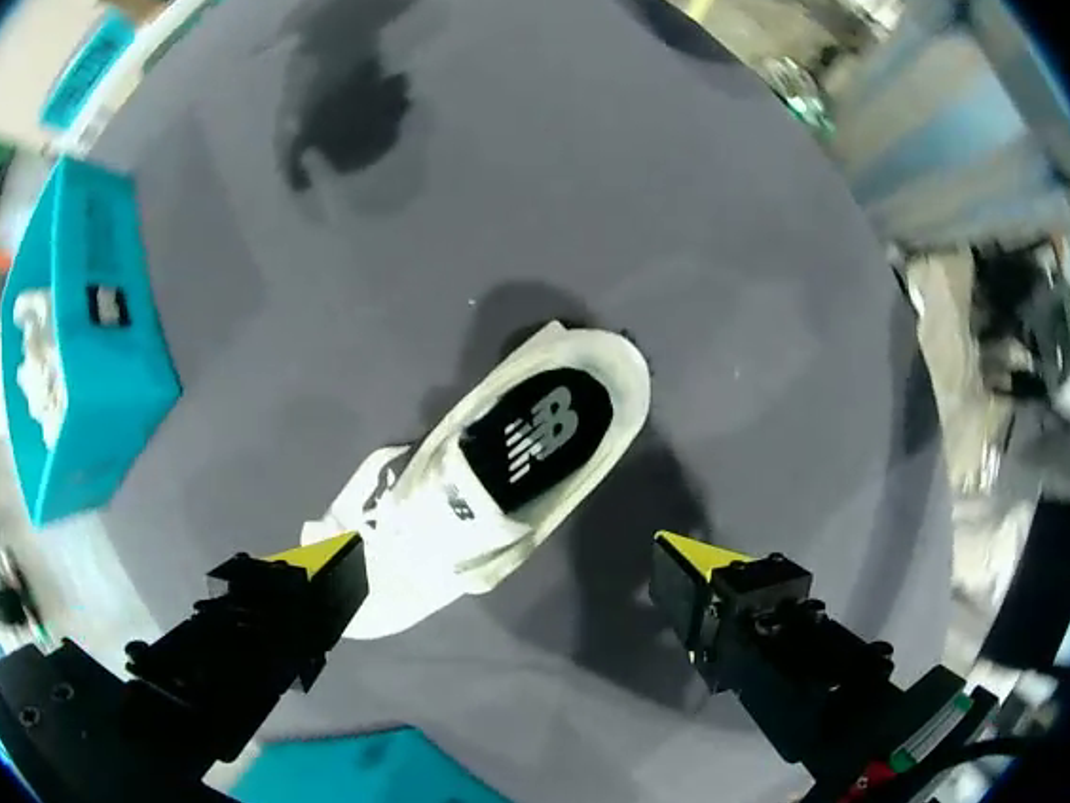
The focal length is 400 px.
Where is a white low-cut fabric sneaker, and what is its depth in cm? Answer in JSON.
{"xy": [448, 509], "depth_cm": 17.6}
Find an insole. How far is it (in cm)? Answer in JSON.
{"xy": [541, 433], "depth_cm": 23.3}
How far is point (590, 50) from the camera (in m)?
0.261
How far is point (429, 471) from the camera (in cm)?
17.9
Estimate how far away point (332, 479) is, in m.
0.286
